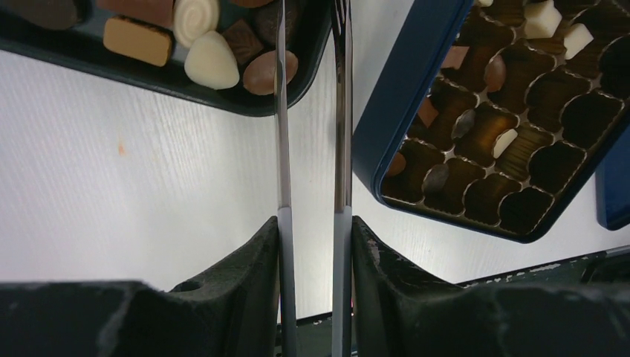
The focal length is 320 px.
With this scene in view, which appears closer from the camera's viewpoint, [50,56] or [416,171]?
[50,56]

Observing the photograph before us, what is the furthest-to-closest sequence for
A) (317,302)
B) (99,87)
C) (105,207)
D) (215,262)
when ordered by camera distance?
(317,302)
(215,262)
(105,207)
(99,87)

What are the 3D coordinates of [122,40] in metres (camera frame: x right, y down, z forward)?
(-0.108, -0.076, 0.174)

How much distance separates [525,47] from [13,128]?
332mm

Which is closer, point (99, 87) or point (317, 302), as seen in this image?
point (99, 87)

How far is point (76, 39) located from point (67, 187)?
3.95 inches

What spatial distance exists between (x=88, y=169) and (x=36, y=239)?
0.069 meters

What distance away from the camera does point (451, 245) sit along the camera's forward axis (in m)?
0.342

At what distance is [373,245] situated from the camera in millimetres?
102

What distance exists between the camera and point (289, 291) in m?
0.127

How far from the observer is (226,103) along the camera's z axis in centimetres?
19.8

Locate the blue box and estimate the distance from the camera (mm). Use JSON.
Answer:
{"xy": [402, 104], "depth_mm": 201}

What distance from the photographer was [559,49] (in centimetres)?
21.3

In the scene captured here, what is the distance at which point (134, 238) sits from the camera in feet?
0.813

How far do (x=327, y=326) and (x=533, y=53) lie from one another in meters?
0.309

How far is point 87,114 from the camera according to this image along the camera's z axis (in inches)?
7.96

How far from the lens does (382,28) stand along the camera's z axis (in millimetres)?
225

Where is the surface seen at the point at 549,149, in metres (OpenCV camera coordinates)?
(0.200, -0.027, 0.277)
